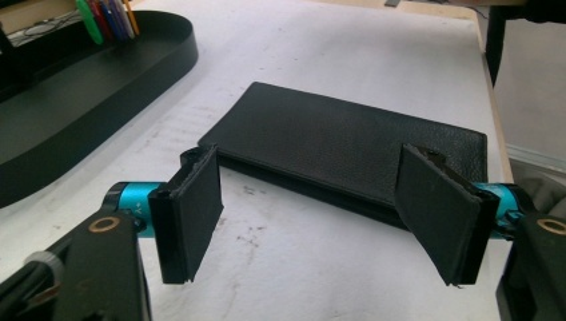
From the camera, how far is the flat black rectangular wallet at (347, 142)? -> Approx. 201mm
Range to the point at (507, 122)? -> Approx. 1163mm
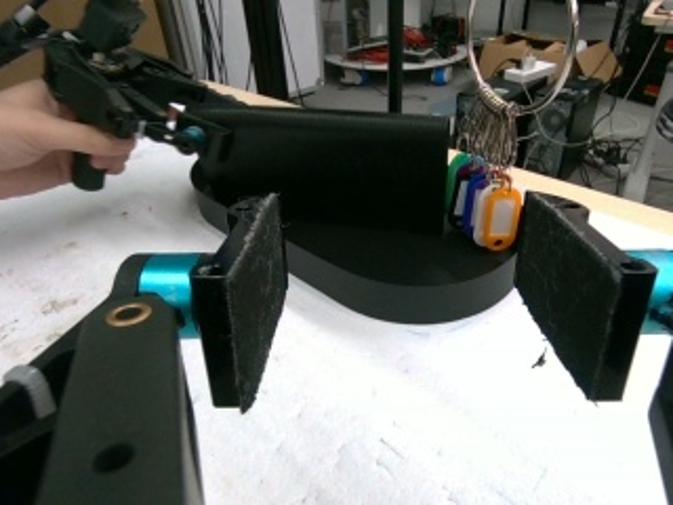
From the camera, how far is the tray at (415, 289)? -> Approx. 253mm
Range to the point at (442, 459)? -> Approx. 200mm
